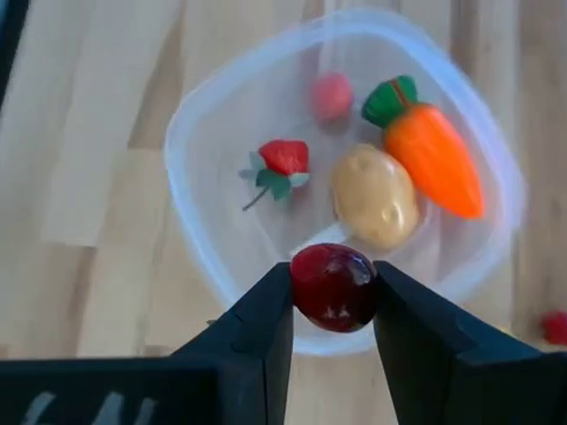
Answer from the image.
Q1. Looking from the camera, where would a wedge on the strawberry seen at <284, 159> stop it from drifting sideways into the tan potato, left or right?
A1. Right.

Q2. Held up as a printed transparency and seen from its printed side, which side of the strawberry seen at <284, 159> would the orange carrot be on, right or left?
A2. Right.

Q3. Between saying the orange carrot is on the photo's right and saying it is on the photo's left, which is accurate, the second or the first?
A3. The first.

